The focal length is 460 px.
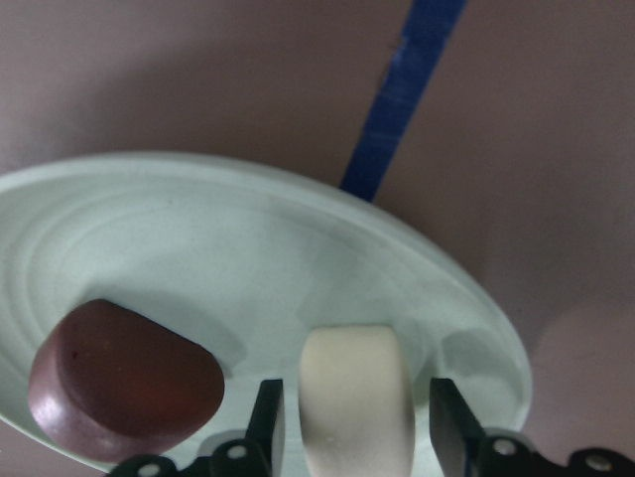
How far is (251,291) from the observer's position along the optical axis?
0.495 feet

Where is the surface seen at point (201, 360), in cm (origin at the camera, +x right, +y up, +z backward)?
(-4.4, -4.5, -16.9)

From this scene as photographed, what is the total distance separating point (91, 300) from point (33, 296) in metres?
0.02

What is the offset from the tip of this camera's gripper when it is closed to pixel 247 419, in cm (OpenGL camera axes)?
(-4.6, -2.6, -5.2)

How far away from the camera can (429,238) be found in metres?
0.13

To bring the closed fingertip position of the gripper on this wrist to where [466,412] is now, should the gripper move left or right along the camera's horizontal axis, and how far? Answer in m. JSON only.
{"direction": "right", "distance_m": 0.029}

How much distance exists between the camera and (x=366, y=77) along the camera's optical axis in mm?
102

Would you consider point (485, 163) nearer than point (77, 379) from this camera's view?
Yes

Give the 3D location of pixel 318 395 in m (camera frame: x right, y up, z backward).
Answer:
(-0.001, -0.048, -0.140)

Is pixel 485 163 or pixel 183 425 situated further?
pixel 183 425

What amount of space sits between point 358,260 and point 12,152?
0.10 meters

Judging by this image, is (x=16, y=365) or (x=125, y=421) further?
(x=16, y=365)

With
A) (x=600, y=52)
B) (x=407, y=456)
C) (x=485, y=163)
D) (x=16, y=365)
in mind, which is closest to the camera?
(x=600, y=52)

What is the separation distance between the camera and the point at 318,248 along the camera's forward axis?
5.31 inches

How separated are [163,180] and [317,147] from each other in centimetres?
4.1

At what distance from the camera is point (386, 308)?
150mm

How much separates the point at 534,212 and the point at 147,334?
13.0 cm

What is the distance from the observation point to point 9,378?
17.9 cm

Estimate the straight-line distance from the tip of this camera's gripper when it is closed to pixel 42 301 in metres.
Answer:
0.12

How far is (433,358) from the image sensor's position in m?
0.16

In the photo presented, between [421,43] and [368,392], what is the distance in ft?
0.32

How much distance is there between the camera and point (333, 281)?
0.14m

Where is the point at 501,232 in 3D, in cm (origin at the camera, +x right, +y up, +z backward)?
(5.0, 0.2, -12.8)

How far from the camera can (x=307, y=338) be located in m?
0.16

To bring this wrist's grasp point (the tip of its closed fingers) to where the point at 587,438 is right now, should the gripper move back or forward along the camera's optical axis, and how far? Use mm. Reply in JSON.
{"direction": "forward", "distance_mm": 41}

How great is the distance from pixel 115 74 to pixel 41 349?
9.8cm

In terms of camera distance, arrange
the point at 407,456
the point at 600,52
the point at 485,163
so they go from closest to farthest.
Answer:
the point at 600,52 < the point at 485,163 < the point at 407,456
